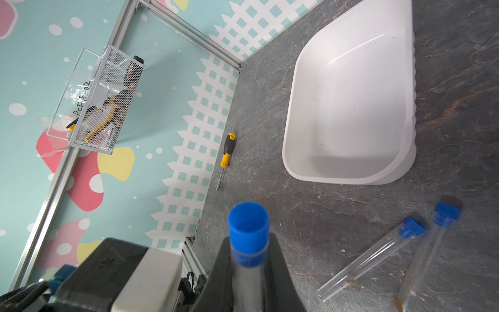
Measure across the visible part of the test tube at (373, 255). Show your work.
Physical size ≈ 16.2 cm
Opposite edges: (315, 297), (418, 223)
Size in the image = √((418 − 315)² + (297 − 223)²) = 127 px
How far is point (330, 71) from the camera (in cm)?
33.8
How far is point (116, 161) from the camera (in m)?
0.572
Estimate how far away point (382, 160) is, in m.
0.230
